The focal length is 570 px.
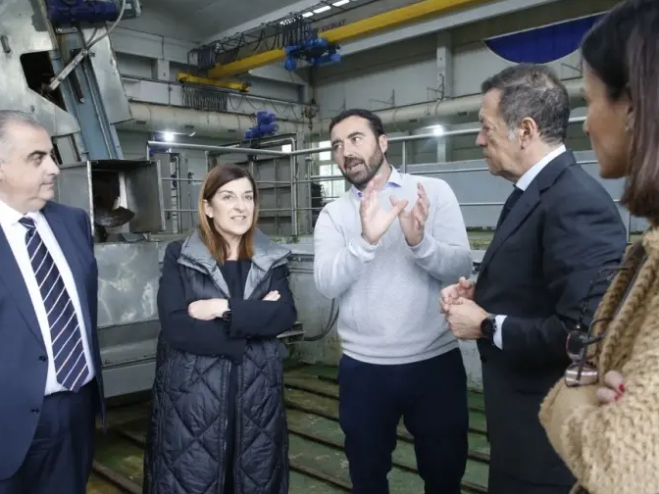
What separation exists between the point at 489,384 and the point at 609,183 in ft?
14.1

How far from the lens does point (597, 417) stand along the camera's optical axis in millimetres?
651

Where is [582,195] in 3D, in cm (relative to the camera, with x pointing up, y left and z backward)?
(12, -58, -128)

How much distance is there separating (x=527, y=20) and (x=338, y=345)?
24.9ft

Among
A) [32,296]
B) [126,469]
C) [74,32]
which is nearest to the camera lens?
[32,296]

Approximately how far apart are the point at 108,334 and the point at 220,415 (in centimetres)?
176

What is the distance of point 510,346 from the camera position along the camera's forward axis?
52.0 inches

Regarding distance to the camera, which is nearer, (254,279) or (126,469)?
(254,279)

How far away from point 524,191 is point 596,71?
27.2 inches

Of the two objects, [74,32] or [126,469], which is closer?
[126,469]

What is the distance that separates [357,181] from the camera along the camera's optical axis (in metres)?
2.01

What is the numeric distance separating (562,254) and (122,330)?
2.71m

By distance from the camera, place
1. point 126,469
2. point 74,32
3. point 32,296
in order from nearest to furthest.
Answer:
1. point 32,296
2. point 126,469
3. point 74,32

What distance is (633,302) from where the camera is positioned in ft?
2.35

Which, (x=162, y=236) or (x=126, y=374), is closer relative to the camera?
(x=126, y=374)

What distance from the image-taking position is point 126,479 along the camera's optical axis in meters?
2.86

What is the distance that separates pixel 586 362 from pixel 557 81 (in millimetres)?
927

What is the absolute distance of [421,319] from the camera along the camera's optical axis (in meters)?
1.87

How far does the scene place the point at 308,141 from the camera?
13272 mm

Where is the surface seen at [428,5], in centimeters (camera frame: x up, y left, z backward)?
(374, -152, -871)

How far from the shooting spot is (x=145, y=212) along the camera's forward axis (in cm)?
332

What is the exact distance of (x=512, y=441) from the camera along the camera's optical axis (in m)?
1.37

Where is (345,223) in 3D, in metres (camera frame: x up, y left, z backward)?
(0.08, -0.06, -2.05)
